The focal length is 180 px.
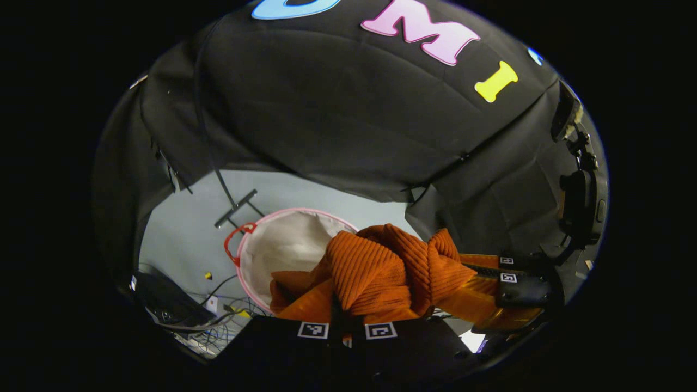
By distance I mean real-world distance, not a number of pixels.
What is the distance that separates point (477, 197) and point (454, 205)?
5.15 inches

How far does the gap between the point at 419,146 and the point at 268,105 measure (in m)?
0.61

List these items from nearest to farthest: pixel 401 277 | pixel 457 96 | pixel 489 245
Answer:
pixel 401 277
pixel 457 96
pixel 489 245

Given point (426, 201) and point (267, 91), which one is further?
point (426, 201)

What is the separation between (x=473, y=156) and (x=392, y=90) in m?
0.42

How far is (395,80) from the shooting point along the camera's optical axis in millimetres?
405

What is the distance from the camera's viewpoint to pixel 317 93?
467 millimetres

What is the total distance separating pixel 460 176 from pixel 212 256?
4.016 ft

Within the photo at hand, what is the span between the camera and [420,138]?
0.60 metres

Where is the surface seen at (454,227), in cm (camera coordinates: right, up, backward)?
(54.9, -17.6, -77.4)

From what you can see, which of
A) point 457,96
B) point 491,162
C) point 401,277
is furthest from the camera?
point 491,162

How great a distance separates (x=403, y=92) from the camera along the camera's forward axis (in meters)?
0.44

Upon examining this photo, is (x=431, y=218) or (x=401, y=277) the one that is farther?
(x=431, y=218)

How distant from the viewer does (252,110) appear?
1.662 feet

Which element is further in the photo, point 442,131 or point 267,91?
point 442,131

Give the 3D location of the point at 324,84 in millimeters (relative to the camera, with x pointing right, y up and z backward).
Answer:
(-77, 408, -435)

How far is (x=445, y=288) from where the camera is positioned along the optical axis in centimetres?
7.7

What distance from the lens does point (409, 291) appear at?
0.09 meters

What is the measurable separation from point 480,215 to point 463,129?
1.457 feet

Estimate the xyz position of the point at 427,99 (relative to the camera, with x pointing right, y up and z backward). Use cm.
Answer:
(26.5, 37.5, -45.1)

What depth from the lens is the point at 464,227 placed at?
2.381 feet

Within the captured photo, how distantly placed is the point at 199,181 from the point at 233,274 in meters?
0.63

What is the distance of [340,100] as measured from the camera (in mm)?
491
